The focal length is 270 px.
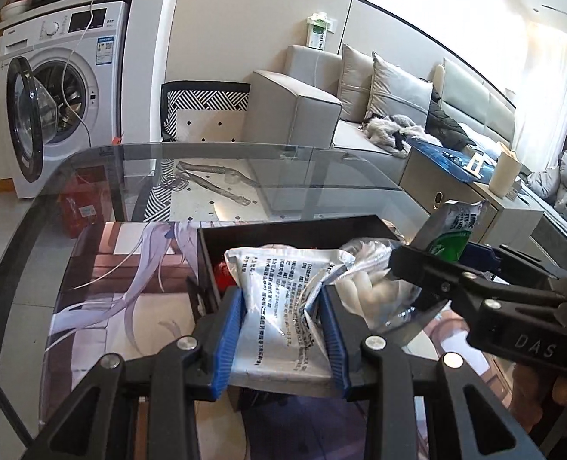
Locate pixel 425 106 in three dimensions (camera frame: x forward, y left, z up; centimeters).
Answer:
(130.1, -85.7, 74.2)

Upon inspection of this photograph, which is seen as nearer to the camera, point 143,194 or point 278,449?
point 278,449

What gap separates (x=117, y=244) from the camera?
249 mm

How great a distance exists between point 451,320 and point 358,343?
0.860 ft

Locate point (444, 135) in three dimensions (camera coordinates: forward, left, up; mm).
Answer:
(1413, -1053, 609)

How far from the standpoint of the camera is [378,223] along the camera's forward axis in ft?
0.835

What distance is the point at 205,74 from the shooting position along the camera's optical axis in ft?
4.258

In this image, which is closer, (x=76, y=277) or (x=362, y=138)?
(x=76, y=277)

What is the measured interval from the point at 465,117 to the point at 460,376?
8.430 feet

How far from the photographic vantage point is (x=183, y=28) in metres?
1.070

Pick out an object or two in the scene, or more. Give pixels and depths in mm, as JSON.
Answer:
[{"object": "printed mat", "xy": [121, 283], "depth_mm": 214}, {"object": "black box", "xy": [284, 227], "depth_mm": 220}, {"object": "white sachet", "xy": [280, 305], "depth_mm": 115}]

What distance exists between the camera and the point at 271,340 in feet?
0.340

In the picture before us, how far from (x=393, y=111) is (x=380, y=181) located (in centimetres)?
95.9

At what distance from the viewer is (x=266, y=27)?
1.199 meters

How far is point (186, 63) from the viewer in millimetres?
1219

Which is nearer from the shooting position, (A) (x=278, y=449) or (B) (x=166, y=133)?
(A) (x=278, y=449)

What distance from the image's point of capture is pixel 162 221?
29.6 cm

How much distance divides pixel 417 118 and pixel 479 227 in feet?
3.140
